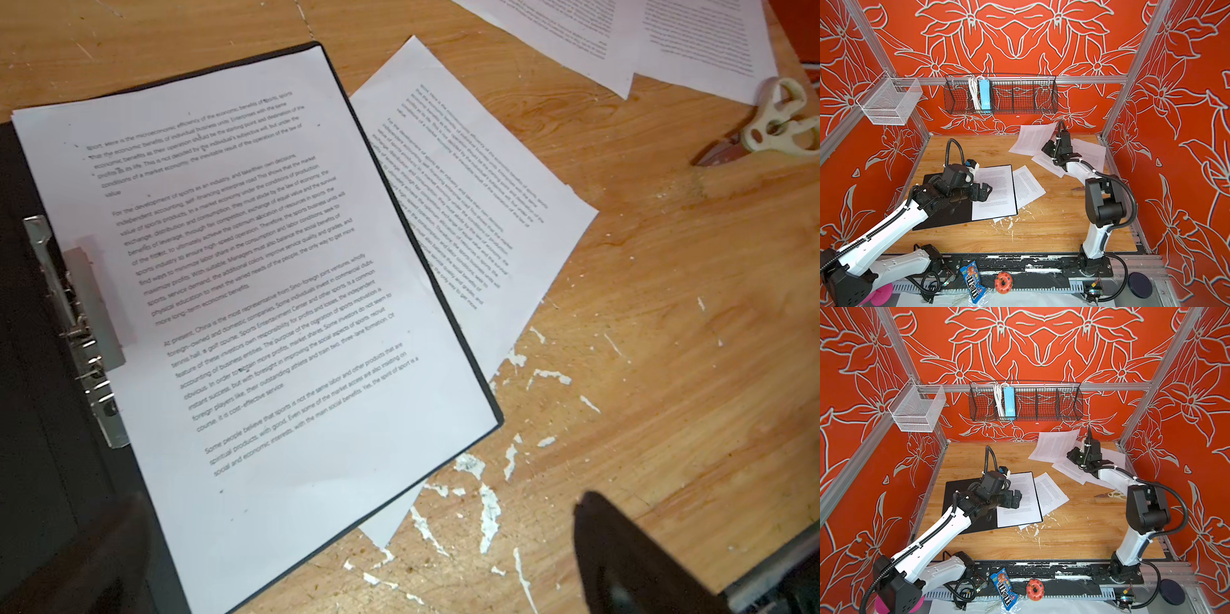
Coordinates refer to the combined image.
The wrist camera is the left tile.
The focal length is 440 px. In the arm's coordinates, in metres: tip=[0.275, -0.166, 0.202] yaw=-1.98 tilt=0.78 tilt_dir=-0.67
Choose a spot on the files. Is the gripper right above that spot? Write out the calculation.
Files: at (265, 297)
Going straight down, the gripper lands at: (277, 446)
Gap right in the picture: about -0.011 m
Gap up in the picture: about 0.087 m
Picture right, in the arm's axes = (cos(yaw), sin(yaw)) = (cos(-1.98), sin(-1.98)) = (-0.398, -0.917)
Picture up, in the arm's axes = (-sin(yaw), cos(yaw)) = (0.917, -0.398)
Move = gap right * picture right + gap up * picture up = -0.011 * (-0.398, -0.917) + 0.087 * (0.917, -0.398) = (0.084, -0.025) m
Target = tip + move = (0.275, -0.166) + (0.084, -0.025) = (0.359, -0.191) m
Distance to move = sqrt(0.084^2 + (-0.025)^2) = 0.088 m
Lined up (within 0.02 m)? 0.088 >= 0.02, so no
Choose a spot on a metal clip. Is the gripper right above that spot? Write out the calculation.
Metal clip: at (77, 309)
Going straight down, the gripper lands at: (277, 446)
Gap right in the picture: about -0.120 m
Gap up in the picture: about 0.074 m
Picture right, in the arm's axes = (cos(yaw), sin(yaw)) = (cos(-1.98), sin(-1.98)) = (-0.398, -0.917)
Picture up, in the arm's axes = (-sin(yaw), cos(yaw)) = (0.917, -0.398)
Move = gap right * picture right + gap up * picture up = -0.120 * (-0.398, -0.917) + 0.074 * (0.917, -0.398) = (0.116, 0.081) m
Target = tip + move = (0.275, -0.166) + (0.116, 0.081) = (0.391, -0.085) m
Distance to move = sqrt(0.116^2 + 0.081^2) = 0.141 m
Lined up (within 0.02 m)? 0.141 >= 0.02, so no
